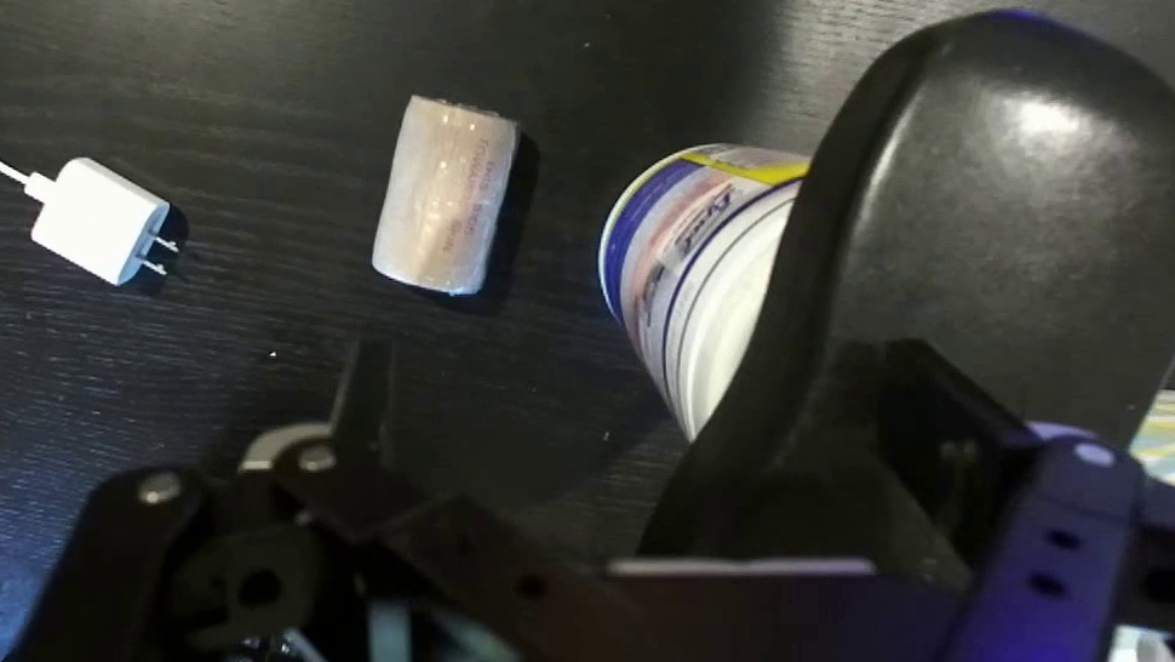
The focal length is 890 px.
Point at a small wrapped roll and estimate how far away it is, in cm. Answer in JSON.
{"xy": [445, 195], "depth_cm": 37.2}
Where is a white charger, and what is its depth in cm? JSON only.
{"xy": [98, 221], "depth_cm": 39.7}
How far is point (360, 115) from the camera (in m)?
0.412
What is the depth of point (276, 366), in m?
0.437
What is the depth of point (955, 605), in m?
0.090
